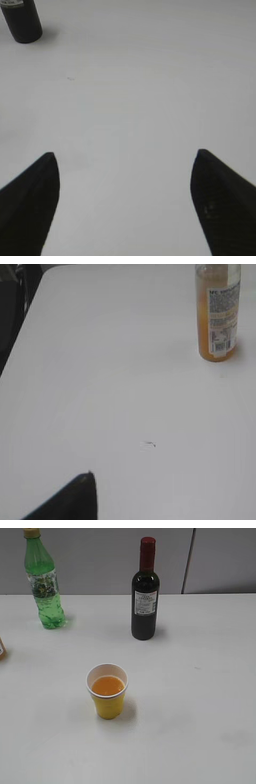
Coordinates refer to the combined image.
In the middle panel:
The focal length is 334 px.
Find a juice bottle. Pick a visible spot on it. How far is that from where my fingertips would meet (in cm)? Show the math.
Where the fingertips would meet: at (180, 499), depth ≈ 12.0 cm
Juice bottle: at (218, 312), depth ≈ 40.8 cm
Ahead = object depth - fingertip depth = 40.8 - 12.0 = 28.8 cm
Right of the fingertips ≈ 5.1 cm
Down from the fingertips ≈ -15.0 cm
Total distance = sqrt(ahead^2 + right^2 + down^2) = sqrt(28.8^2 + 5.1^2 + (-15.0)^2) = 32.9 cm
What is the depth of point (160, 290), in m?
0.584
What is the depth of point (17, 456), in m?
0.400
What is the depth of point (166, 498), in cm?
35.5
